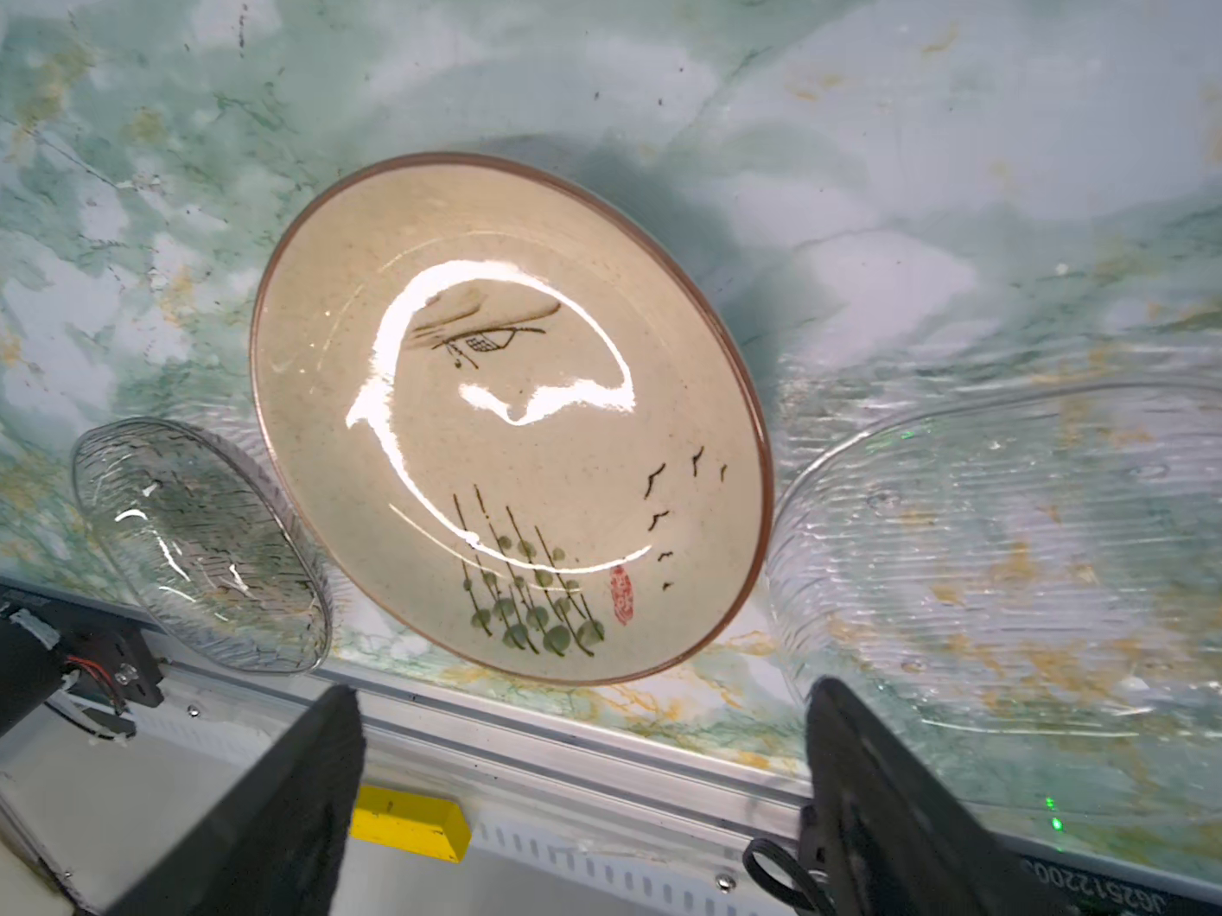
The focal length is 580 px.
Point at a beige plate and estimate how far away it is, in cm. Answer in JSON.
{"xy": [508, 403], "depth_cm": 20.3}
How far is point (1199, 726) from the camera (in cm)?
17.8
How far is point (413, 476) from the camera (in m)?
0.232
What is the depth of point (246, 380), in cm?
25.2
